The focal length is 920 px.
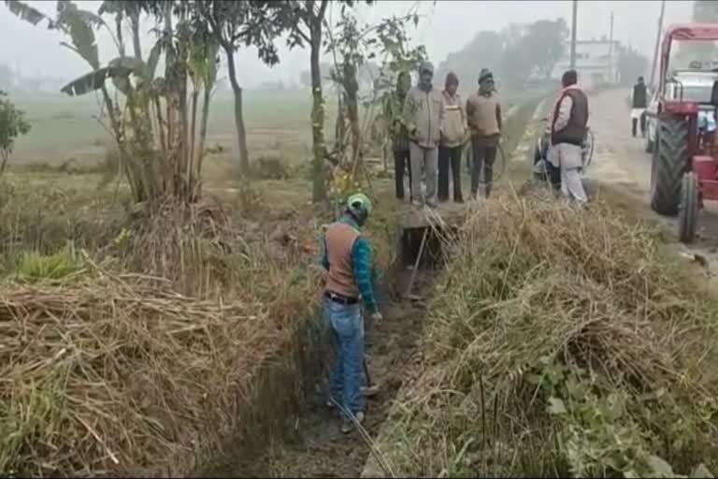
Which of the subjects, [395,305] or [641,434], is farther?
[395,305]

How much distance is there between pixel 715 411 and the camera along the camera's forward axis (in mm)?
4867

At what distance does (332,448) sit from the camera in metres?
5.45

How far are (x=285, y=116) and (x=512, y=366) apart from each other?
8.89 metres

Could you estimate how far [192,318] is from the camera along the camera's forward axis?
559cm

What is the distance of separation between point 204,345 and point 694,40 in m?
10.6

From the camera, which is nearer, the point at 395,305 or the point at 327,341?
the point at 327,341

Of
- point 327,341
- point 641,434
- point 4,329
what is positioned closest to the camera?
point 641,434

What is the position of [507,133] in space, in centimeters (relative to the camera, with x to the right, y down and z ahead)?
(280, -201, 1731)

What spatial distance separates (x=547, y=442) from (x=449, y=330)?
1.52 meters

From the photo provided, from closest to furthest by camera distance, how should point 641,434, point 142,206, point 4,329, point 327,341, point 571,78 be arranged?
point 641,434, point 4,329, point 327,341, point 142,206, point 571,78

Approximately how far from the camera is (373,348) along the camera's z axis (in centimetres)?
703

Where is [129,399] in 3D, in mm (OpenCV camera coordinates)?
(-1200, 834, 4789)

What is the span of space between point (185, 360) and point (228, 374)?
0.26m

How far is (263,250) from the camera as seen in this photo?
24.0ft

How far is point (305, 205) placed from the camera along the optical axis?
9.77 metres

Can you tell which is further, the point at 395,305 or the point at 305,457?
the point at 395,305

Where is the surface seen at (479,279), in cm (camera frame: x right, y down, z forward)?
(82, 27, 628)

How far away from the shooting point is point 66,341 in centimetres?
498

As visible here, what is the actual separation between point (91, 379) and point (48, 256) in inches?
69.9

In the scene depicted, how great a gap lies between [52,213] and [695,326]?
593 cm

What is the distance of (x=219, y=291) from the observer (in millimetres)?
6270

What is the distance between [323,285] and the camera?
659 centimetres
